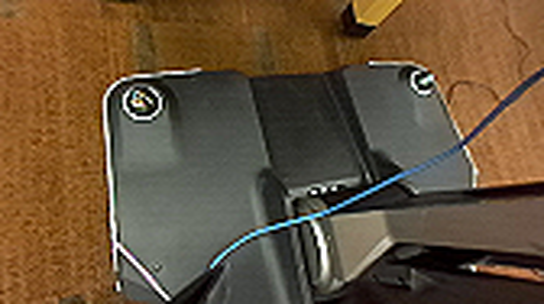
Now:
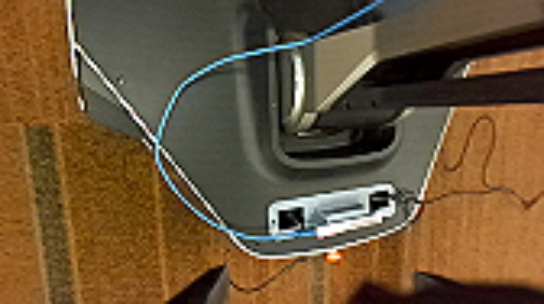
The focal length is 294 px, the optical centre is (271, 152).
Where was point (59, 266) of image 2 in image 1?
out of view
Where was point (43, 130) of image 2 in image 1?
[77, 301]
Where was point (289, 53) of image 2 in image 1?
[309, 223]
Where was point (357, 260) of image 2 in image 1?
out of view
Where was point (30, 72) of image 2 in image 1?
[68, 245]
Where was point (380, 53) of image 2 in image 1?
[394, 237]
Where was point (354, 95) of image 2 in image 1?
[379, 267]
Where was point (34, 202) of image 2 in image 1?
out of view
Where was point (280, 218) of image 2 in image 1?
out of view
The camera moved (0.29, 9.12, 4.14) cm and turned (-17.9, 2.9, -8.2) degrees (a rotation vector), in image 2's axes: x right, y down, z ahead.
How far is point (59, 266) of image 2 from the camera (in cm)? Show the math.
Same point in image 1: out of view, so can't triangulate
Depth ≈ 63.1 cm
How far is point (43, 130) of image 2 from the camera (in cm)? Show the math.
Same point in image 1: (77, 301)
Lens distortion: small
With the camera's turn undone = (77, 301) rotated by (17.9, -2.9, 8.2) degrees = (61, 174)
Parallax in y = 174 - 130 = 44 px
Pixels from centre = 174 - 152 = 22 px
Depth = (focal length × move down - pixels from centre × move ahead) / parallax = (294 × 9.12 - 22 × 4.14) / 44 = (2681.28 - 91.08) / 44 = 2590.2 / 44 = 58.9 cm
